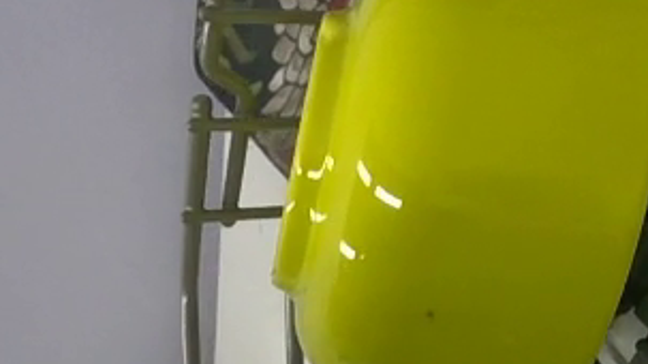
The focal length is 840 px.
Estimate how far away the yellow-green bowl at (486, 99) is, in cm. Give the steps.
Physical span ≈ 5.8 cm
Edge pixels: (300, 139), (642, 207)
Apparent span = sqrt((642 - 300)^2 + (207 - 139)^2) = 349 px
Depth = focal length * physical span / apparent span = 840 * 5.8 / 349 = 14.0 cm
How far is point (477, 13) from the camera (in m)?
0.13
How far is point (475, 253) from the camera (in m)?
0.13
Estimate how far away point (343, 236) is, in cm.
13.7
